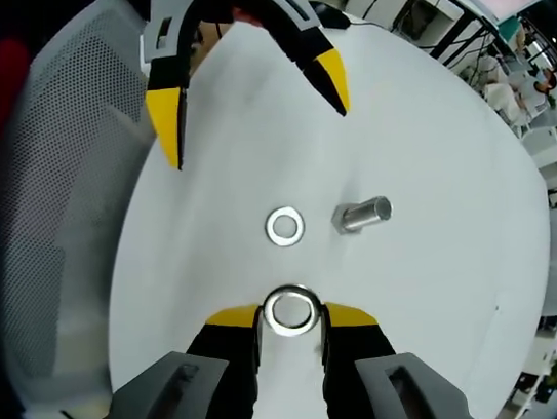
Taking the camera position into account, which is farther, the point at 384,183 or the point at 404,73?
the point at 404,73

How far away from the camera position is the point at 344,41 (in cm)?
25.8

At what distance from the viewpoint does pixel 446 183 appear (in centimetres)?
23.1

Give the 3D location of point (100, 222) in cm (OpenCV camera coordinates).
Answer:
(-21.4, 1.5, 19.6)

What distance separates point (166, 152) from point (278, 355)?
0.196 meters

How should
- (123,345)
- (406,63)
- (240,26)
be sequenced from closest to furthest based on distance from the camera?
(123,345) < (240,26) < (406,63)

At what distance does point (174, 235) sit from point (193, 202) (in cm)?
3.6

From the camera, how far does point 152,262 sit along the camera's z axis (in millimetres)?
180

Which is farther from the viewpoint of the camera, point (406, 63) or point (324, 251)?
point (406, 63)

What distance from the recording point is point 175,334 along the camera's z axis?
17.0 cm

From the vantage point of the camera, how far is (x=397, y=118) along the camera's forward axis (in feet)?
0.781

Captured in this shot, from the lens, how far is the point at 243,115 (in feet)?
0.703

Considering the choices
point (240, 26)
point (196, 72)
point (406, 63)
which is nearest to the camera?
point (196, 72)

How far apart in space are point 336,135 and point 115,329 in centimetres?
32.7

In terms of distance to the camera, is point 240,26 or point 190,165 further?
point 240,26

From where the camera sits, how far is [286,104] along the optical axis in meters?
0.222

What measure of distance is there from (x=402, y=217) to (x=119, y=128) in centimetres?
34.4

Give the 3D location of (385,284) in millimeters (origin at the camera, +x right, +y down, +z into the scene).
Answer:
(111, 79, 199)

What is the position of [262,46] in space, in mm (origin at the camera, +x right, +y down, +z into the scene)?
(-24, -223, 238)

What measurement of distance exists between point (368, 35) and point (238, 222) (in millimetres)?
386

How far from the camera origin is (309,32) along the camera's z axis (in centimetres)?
11.2

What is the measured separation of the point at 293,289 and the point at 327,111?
7.64 inches

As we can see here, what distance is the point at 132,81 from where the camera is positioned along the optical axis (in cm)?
18.2
